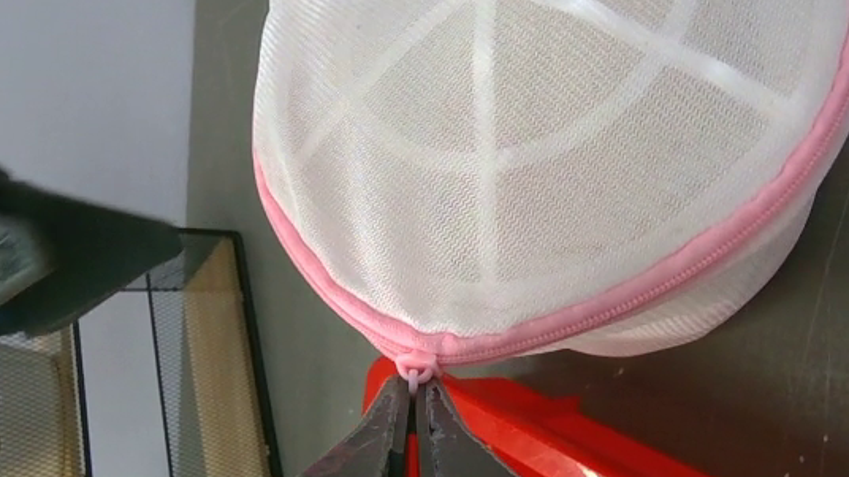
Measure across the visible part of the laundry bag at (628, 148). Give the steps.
Real size ~ 13.1 cm
Edge pixels: (254, 148), (838, 148)
Apparent size = 838 - 254 = 584 px
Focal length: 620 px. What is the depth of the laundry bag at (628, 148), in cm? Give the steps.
Distance = focal length * real size / apparent size = 620 * 13.1 / 584 = 13.9 cm
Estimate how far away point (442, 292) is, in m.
0.14
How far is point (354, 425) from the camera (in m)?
0.46
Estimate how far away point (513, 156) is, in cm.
13.3
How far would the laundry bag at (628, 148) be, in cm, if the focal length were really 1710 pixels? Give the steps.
Distance = focal length * real size / apparent size = 1710 * 13.1 / 584 = 38.4 cm
